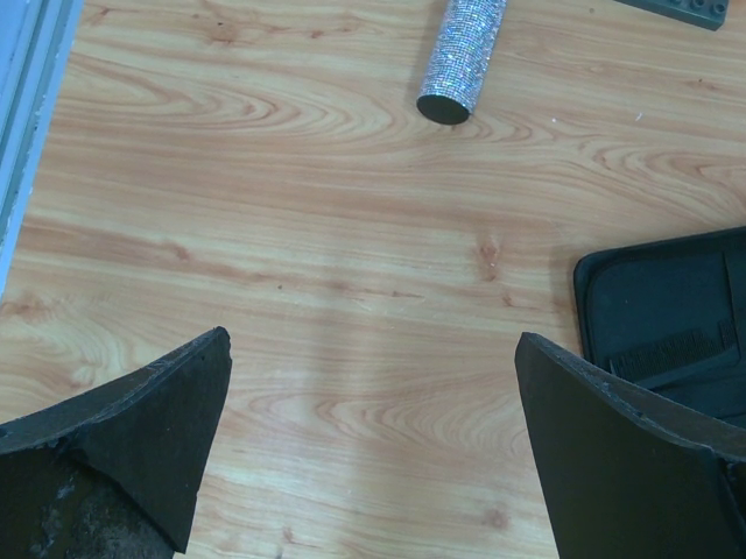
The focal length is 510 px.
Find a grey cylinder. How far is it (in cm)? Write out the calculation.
Location: (472, 49)
Endpoints: (434, 50), (488, 66)
Apparent size = √((488 - 434)² + (66 - 50)²) = 56 px
Actual size ≈ 3.8 cm
Depth = focal length · actual size / apparent size = 510 · 3.8 / 56 = 34.6 cm
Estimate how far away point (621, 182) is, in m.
0.361
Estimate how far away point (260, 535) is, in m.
0.313
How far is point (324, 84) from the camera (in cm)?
36.8
